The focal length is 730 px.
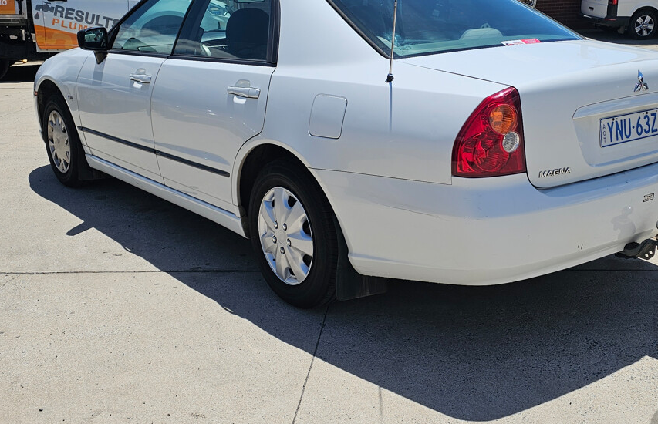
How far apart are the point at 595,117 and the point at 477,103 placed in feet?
1.84

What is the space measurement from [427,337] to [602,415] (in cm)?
87

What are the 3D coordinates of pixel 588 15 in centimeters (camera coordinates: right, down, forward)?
(589, -448, 1602)

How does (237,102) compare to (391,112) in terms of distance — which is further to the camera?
(237,102)

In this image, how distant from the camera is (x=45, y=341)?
3496 mm

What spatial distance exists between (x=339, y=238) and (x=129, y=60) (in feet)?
6.88

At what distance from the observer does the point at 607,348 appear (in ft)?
10.3

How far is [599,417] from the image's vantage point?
2.68m

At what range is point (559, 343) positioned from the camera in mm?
3191

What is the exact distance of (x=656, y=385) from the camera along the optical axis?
2846 mm

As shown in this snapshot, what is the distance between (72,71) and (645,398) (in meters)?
4.19

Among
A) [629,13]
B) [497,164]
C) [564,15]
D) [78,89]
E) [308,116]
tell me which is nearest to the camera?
[497,164]

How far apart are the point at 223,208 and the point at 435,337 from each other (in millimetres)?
1320

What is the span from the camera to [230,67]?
3724 mm

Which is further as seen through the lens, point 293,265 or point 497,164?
point 293,265

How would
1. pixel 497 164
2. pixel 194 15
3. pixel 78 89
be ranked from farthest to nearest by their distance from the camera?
pixel 78 89 > pixel 194 15 > pixel 497 164

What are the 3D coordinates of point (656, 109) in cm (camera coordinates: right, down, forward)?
(141, -44, 303)

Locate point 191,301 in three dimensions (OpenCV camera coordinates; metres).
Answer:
(-0.69, 0.45, 3.83)

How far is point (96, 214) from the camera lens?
17.1ft

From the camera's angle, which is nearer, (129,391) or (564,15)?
(129,391)

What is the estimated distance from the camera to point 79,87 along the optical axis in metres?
5.07

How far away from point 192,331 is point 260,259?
48 centimetres

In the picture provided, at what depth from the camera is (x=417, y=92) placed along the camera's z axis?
9.20 ft
